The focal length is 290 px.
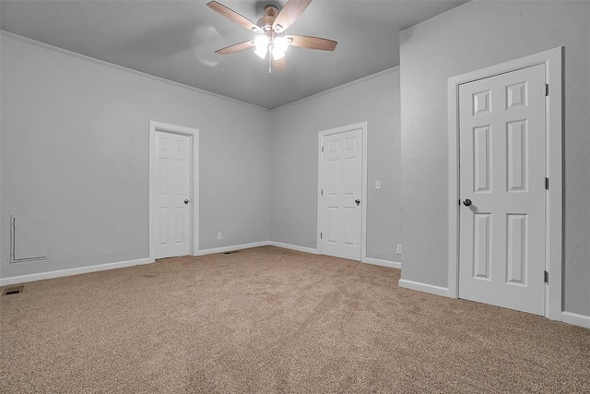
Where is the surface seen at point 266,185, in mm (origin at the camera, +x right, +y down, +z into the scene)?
(-588, -231, 6062)

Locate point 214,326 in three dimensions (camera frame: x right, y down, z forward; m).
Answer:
(-0.61, 0.98, 2.19)

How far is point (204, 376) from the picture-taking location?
157cm

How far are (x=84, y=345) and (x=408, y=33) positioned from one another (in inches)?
157

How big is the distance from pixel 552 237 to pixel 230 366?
259 centimetres

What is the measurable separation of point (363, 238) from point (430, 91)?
2326 millimetres

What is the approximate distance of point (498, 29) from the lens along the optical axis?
259 cm

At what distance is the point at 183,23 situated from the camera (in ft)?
10.1

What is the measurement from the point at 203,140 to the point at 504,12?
433 centimetres

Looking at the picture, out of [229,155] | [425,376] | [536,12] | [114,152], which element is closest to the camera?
[425,376]

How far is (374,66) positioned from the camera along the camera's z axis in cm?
411

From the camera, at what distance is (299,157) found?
5.53 meters

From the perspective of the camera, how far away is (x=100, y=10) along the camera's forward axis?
287cm

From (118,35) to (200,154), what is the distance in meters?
2.09

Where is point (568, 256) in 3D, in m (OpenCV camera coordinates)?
(2.12, 0.46, 2.25)

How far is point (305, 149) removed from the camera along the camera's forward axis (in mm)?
5414

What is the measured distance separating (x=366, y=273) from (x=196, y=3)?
3556mm

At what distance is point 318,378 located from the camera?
156 centimetres

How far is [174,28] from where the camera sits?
124 inches

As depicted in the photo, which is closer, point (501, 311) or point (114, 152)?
point (501, 311)

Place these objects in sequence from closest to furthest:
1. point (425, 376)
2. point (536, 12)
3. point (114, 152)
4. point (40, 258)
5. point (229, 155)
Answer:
point (425, 376)
point (536, 12)
point (40, 258)
point (114, 152)
point (229, 155)

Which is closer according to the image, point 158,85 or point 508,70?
point 508,70

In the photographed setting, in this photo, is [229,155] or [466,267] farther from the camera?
[229,155]
